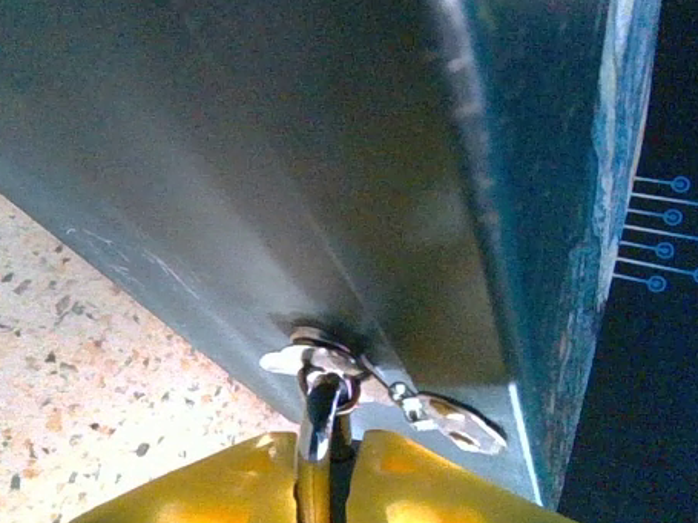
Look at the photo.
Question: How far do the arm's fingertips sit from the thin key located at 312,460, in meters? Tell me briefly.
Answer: I estimate 0.017 m.

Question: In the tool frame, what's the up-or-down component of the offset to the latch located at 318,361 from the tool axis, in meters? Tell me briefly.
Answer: Roughly 0.018 m up.

